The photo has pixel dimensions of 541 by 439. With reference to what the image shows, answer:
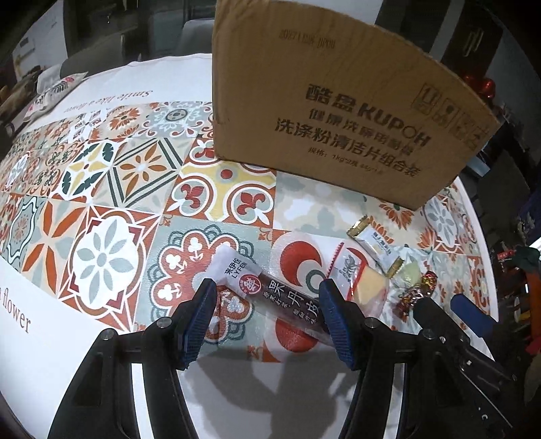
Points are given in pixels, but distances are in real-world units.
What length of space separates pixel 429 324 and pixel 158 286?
0.18m

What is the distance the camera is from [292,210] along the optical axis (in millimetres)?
173

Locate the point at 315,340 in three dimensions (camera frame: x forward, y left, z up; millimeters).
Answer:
(126, -33, -77)

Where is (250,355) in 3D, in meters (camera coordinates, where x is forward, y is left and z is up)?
(0.117, 0.011, -0.082)

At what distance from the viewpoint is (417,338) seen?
62 millimetres

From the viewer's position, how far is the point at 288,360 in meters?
0.12

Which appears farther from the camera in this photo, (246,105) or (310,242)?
(310,242)

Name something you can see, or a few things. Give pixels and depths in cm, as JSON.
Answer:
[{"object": "brown cardboard box", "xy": [338, 101], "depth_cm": 11.4}, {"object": "dark fruit-leather bar", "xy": [281, 297], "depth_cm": 12.2}]

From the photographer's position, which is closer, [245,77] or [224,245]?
[245,77]

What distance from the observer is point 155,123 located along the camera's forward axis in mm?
212

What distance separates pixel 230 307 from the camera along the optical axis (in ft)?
0.43

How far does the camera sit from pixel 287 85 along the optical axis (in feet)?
0.36

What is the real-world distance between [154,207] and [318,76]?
0.16 m

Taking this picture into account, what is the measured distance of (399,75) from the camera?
8.2 cm

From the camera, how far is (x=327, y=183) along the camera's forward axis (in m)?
0.19

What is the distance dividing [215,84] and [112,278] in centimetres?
16.2

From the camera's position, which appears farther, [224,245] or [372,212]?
[372,212]

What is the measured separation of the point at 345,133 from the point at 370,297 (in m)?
0.12
